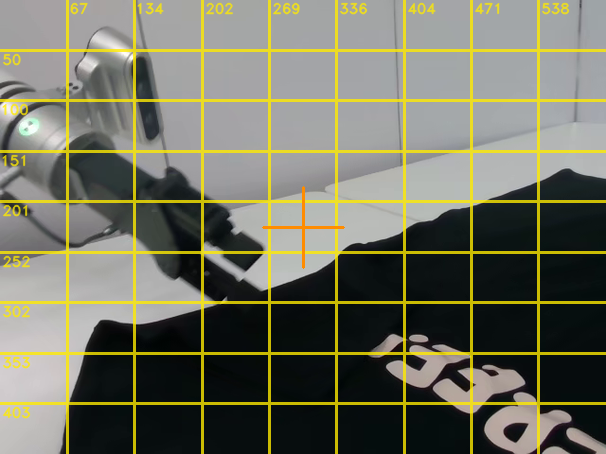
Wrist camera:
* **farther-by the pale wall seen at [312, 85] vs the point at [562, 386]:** 54 centimeters
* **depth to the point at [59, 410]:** 38 centimeters
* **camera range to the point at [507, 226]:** 62 centimeters
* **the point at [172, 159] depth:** 82 centimeters
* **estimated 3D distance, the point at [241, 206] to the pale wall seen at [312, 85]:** 22 centimeters
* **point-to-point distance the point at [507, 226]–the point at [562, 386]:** 30 centimeters
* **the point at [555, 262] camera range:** 53 centimeters
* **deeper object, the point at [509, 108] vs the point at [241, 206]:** The point at [509, 108]
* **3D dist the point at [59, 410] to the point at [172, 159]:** 49 centimeters
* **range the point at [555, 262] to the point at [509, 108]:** 61 centimeters
